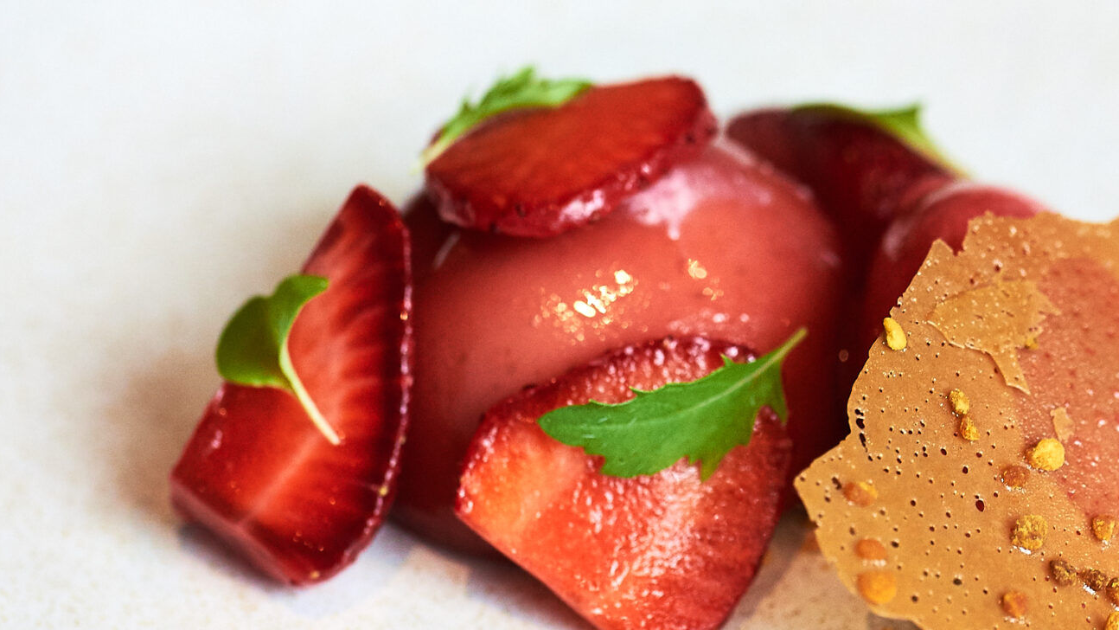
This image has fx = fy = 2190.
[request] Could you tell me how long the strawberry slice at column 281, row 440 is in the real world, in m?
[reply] 0.03 meters.
